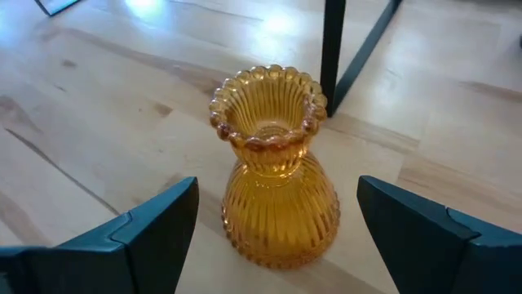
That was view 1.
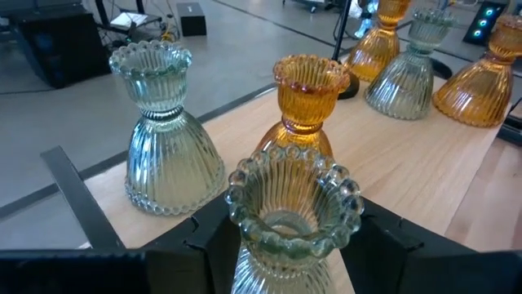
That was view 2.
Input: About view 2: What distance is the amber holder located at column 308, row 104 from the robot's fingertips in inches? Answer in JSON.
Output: {"estimate_in": 1.8}
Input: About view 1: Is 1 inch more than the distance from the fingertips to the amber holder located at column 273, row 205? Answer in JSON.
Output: {"estimate": true}
